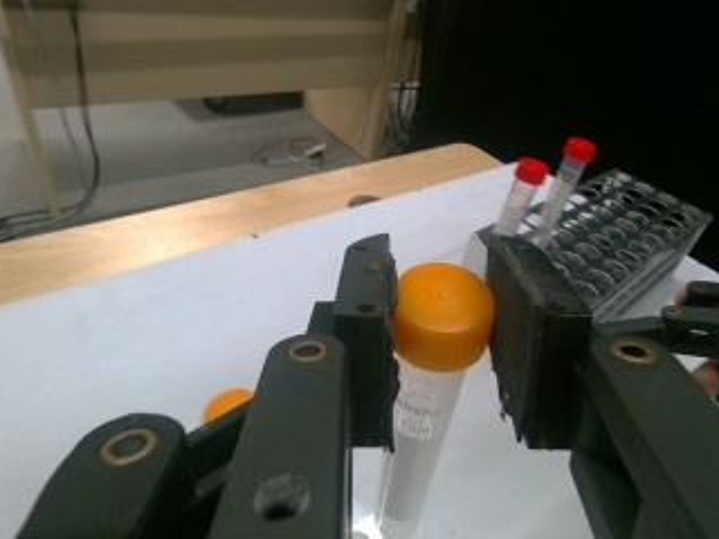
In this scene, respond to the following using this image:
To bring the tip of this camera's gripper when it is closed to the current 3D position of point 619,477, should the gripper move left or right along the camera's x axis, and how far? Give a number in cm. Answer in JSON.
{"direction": "right", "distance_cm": 2.2}

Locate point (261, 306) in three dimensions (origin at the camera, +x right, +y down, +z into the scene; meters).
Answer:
(-0.072, 0.028, 0.371)

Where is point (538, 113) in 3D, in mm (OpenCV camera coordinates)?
(478, -417, 1273)

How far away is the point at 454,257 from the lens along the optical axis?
1.490 ft

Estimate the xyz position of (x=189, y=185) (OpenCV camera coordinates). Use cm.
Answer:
(-59.5, -29.7, 175.7)

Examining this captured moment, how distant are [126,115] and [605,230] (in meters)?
2.191

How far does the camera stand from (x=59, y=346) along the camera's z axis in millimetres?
319

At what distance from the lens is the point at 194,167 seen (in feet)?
6.121

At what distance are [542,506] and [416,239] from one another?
0.260 meters

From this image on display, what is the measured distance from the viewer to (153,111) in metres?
2.201

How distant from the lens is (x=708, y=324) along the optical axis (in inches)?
7.34

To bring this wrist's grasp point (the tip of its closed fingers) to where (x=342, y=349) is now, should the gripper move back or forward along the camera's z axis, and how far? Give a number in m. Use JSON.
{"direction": "back", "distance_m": 0.038}

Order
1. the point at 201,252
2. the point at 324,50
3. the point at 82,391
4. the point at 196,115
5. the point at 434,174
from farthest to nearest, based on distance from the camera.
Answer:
the point at 196,115 > the point at 324,50 > the point at 434,174 > the point at 201,252 > the point at 82,391

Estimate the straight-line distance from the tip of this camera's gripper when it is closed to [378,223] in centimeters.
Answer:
37.2

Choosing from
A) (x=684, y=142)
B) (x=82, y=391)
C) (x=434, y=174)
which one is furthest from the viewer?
(x=684, y=142)

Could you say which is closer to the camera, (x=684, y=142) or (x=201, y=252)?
(x=201, y=252)

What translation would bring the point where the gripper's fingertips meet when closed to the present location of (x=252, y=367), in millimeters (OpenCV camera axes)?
(-86, 62, 215)

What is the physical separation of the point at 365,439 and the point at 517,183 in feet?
0.918

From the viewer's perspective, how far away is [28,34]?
120.2 centimetres

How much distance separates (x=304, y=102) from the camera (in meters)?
2.439

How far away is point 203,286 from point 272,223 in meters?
0.133

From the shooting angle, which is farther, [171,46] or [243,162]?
[243,162]

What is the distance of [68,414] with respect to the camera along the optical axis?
28.4cm

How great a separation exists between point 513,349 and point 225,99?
248.0 cm

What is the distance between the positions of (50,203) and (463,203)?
141.5 centimetres

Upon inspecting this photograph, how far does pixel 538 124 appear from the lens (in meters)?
1.283

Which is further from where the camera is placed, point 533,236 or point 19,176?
point 19,176
